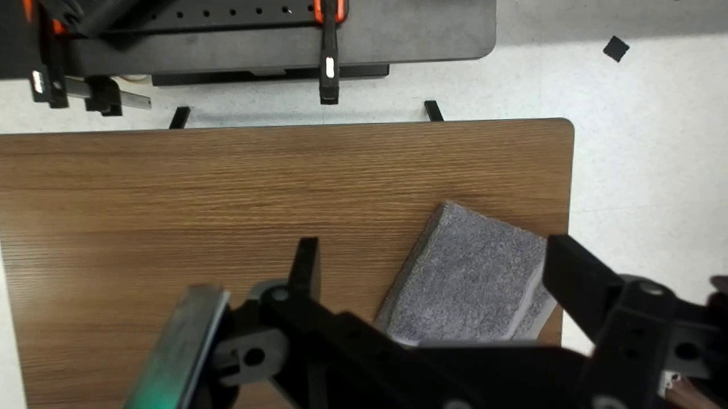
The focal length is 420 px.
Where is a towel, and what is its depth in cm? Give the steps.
Position in the image: (472, 279)
Endpoints: (405, 263), (546, 319)
Apparent size = √((546 − 405)² + (319 − 263)²) = 152 px
Physical size ≈ 18.5 cm
Distance from the camera = focal length × physical size / apparent size = 420 × 18.5 / 152 = 51.1 cm
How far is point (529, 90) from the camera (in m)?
1.19
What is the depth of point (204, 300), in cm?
11.0
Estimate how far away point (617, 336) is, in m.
0.09
